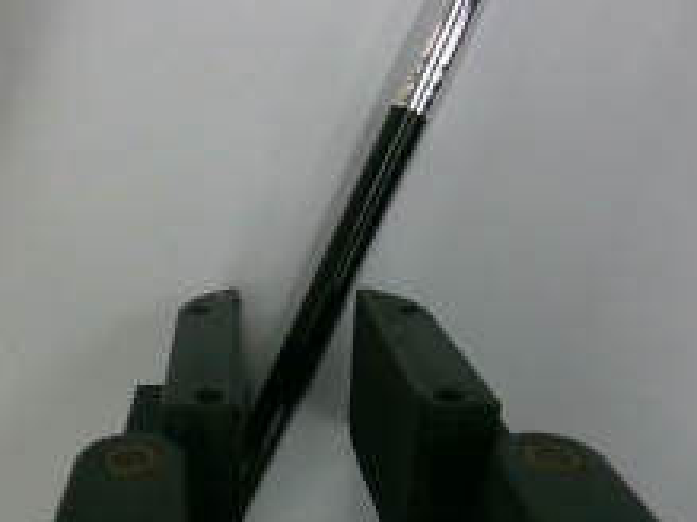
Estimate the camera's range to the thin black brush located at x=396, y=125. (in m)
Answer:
0.111 m.
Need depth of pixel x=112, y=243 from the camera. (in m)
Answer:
0.105 m.
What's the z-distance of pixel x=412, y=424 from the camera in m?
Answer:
0.074 m.
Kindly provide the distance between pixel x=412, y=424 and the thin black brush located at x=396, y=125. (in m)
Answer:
0.053 m.
